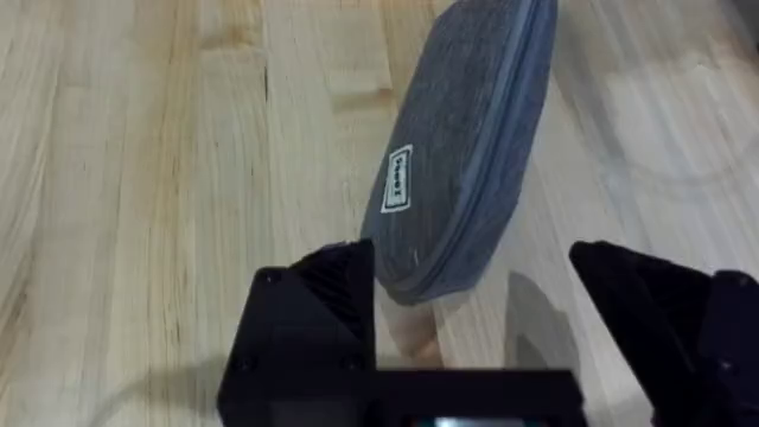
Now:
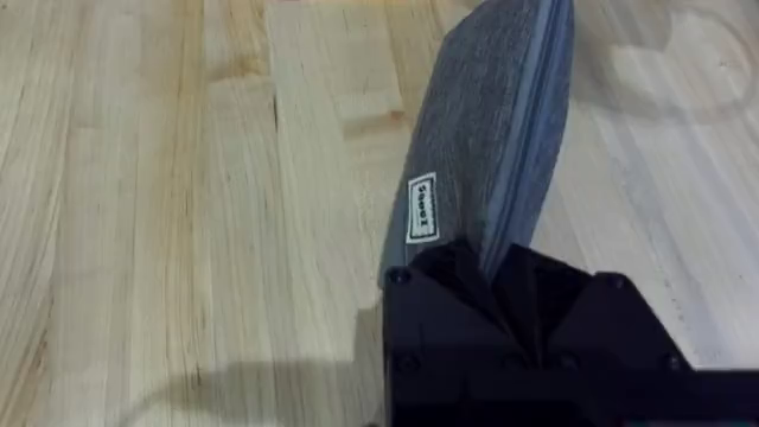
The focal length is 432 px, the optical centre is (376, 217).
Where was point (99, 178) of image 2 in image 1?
[86, 137]
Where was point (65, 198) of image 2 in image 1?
[51, 155]
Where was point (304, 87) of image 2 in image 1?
[295, 60]
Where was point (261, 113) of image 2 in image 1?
[251, 83]
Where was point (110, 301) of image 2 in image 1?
[93, 257]
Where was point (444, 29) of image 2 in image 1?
[435, 11]
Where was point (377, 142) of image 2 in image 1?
[365, 118]
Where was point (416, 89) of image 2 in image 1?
[406, 69]
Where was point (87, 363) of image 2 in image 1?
[67, 316]
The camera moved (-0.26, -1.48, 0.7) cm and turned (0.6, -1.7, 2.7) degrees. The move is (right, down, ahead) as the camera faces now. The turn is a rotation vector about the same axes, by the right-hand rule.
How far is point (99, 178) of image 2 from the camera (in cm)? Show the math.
In image 1: (86, 137)
Lens distortion: small
Without the rotation = (86, 137) rotated by (-0.6, 1.7, -2.7) degrees = (101, 156)
Shift in y = 156 - 178 = -22 px
Pixels from centre = 156 - 217 = -61 px
Depth = (focal length * move down - pixels from centre * move ahead) / shift = (432 * (-1.48) - (-61) * 0.7) / (-22) = (-639.36 - (-42.7)) / (-22) = -596.66 / (-22) = 27.1 cm
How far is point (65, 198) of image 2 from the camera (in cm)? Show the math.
In image 1: (51, 155)
Lens distortion: small
Without the rotation = (51, 155) rotated by (-0.6, 1.7, -2.7) degrees = (69, 176)
Shift in y = 176 - 198 = -22 px
Pixels from centre = 176 - 217 = -41 px
Depth = (focal length * move down - pixels from centre * move ahead) / shift = (432 * (-1.48) - (-41) * 0.7) / (-22) = (-639.36 - (-28.7)) / (-22) = -610.66 / (-22) = 27.8 cm
